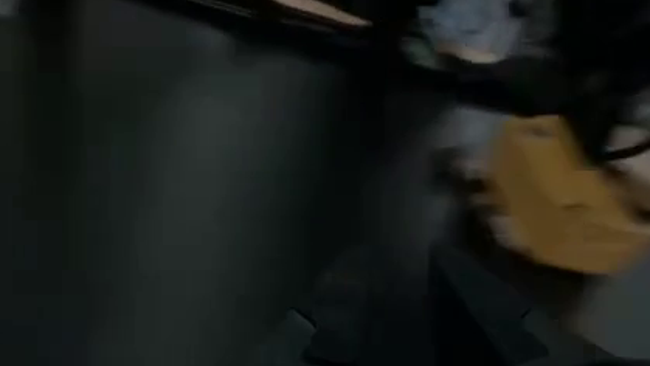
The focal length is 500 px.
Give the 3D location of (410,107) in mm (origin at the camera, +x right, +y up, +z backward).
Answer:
(89, 78, -525)

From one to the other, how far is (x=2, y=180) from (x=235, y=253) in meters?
0.136

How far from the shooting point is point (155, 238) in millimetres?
289

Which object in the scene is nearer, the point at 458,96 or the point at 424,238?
the point at 424,238

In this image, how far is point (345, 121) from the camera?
460mm

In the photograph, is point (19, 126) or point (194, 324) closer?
point (194, 324)

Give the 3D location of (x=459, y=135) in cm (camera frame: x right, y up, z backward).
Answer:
(13.6, 4.8, -50.7)

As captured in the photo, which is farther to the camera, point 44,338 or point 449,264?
point 44,338

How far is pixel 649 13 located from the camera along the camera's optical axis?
0.301 metres

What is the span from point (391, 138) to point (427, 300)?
0.610 ft

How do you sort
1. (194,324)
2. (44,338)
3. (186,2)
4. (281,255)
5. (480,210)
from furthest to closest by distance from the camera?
(186,2), (480,210), (281,255), (194,324), (44,338)

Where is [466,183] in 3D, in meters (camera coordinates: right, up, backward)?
(0.123, -0.001, -0.438)

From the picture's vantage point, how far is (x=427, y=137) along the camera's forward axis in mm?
486

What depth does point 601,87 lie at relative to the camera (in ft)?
1.115

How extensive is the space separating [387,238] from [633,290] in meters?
0.210

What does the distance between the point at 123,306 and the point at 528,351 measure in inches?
8.97

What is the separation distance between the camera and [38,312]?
0.768 feet

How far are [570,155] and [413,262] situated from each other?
0.183 metres

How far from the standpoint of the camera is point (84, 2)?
48.9cm

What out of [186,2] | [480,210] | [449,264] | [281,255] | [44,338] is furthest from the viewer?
[186,2]

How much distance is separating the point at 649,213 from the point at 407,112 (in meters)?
0.269

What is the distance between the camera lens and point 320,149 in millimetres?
412

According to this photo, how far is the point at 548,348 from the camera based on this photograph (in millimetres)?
62
